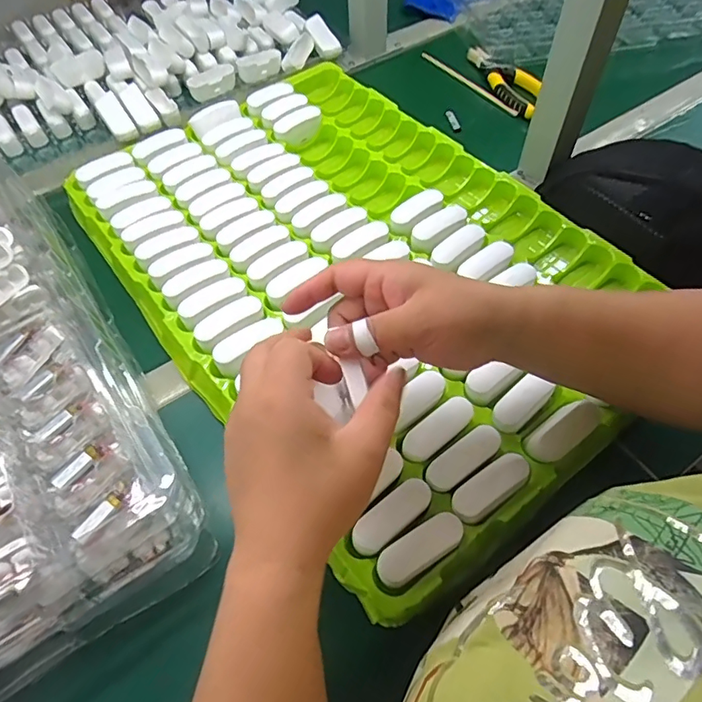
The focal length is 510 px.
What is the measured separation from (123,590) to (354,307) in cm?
24.3

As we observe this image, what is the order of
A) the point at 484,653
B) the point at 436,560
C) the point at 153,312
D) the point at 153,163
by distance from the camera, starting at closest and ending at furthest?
1. the point at 484,653
2. the point at 436,560
3. the point at 153,312
4. the point at 153,163

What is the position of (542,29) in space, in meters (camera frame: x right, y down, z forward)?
(0.264, -0.443, 0.708)

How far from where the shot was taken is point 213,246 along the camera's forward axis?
520 millimetres

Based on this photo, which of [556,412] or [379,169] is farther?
[379,169]

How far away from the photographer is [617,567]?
25.1 centimetres

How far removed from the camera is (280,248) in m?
0.502

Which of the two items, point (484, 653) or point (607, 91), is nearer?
point (484, 653)

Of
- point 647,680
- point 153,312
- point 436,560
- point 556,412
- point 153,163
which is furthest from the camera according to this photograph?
point 153,163

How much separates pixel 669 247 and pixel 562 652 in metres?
0.397

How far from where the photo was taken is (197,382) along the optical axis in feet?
1.487

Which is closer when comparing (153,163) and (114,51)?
(153,163)

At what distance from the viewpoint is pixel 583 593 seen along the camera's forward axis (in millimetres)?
252

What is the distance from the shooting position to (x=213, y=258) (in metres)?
0.503

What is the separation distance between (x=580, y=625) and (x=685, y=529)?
68 millimetres

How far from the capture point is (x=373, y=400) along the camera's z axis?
287 mm

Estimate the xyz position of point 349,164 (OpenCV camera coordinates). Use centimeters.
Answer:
(-0.2, -22.2, 61.2)

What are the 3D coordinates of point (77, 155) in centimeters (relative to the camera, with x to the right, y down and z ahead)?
(-32.8, -23.5, 61.8)

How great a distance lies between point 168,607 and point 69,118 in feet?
1.913

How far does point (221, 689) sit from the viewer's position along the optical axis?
24.4 centimetres

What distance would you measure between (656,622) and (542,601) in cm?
5.2

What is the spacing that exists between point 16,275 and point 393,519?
1.192 ft

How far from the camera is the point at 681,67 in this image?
77.3 centimetres
